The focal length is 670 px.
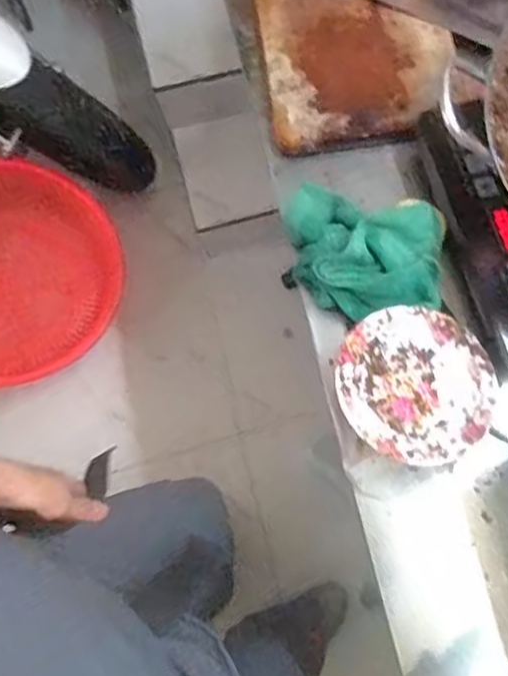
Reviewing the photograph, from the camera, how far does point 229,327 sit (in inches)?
54.66

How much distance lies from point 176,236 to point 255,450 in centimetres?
45.4

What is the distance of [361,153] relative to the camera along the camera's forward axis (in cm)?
69.8

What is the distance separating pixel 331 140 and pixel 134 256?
2.503ft

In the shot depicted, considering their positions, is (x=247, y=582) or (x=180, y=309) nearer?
(x=247, y=582)

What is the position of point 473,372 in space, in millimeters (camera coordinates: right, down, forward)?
(206, 34, 606)

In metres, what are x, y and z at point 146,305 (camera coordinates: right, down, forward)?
(-0.205, -0.066, 1.408)

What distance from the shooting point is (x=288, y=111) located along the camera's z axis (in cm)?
71.0

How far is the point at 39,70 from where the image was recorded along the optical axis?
1209mm

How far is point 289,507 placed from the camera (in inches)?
50.47

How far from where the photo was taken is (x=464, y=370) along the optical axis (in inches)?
24.05

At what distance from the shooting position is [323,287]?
0.635 metres

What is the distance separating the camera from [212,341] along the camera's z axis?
139.1 cm

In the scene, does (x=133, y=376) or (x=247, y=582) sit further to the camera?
(x=133, y=376)

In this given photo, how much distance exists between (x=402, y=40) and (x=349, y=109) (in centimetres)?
10.2

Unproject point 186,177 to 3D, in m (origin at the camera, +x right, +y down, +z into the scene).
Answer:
(-0.124, -0.315, 1.354)

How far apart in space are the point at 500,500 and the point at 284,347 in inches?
31.49

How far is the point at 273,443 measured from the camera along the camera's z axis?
4.376 ft

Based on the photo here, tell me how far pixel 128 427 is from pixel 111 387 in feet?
0.285

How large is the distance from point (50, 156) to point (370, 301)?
887 mm
